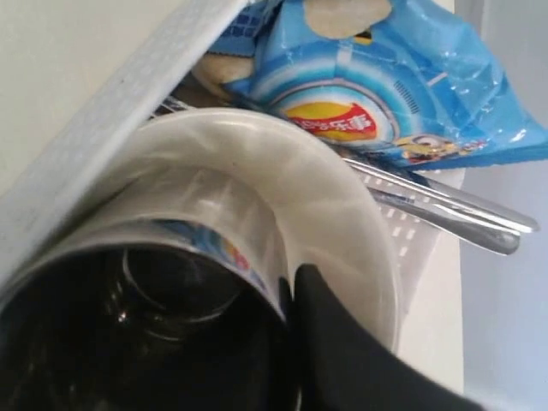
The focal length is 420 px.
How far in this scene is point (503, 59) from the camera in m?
0.56

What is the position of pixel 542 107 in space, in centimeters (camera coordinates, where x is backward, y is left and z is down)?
(-54.3, -34.3, -10.4)

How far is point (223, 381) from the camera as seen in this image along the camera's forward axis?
0.200ft

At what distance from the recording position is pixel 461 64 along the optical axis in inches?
5.79

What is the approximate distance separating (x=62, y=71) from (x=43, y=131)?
0.99 inches

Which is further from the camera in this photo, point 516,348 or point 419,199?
point 516,348

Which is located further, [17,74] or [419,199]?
[419,199]

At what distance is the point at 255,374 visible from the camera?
64 millimetres

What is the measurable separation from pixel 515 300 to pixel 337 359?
662 millimetres

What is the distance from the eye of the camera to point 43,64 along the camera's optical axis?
165 millimetres

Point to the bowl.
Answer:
(325,197)

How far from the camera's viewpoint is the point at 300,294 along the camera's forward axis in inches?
3.84

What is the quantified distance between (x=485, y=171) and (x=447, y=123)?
50.4 cm

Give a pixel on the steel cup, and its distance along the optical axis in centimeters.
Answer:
(153, 291), 15.5 centimeters

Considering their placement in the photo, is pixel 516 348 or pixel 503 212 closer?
pixel 503 212

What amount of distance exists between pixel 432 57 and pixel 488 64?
0.02 m

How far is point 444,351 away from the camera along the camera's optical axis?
0.44 m

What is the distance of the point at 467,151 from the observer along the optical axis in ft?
0.59

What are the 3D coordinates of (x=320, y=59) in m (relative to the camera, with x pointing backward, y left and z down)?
(-0.148, -0.017, -0.045)
